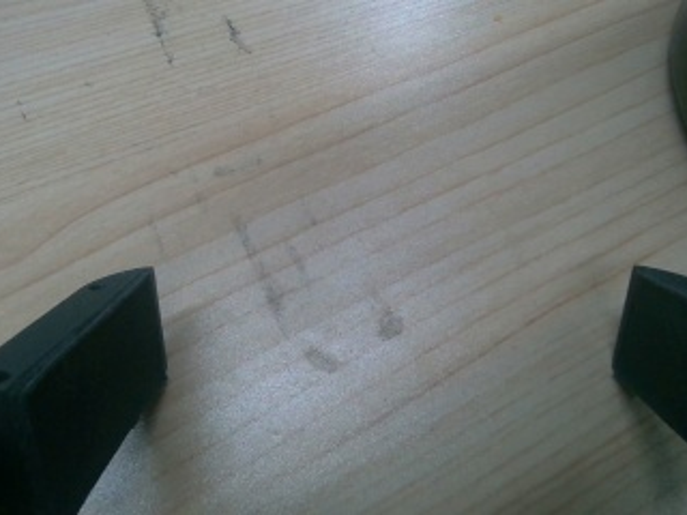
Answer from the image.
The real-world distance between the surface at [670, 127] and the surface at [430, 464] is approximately 11.3 cm.
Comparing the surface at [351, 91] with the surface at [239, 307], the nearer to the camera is the surface at [239, 307].
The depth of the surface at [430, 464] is 9.5 cm.
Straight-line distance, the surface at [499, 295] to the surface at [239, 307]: 6.1 cm.
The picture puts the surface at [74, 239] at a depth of 11.3 cm.
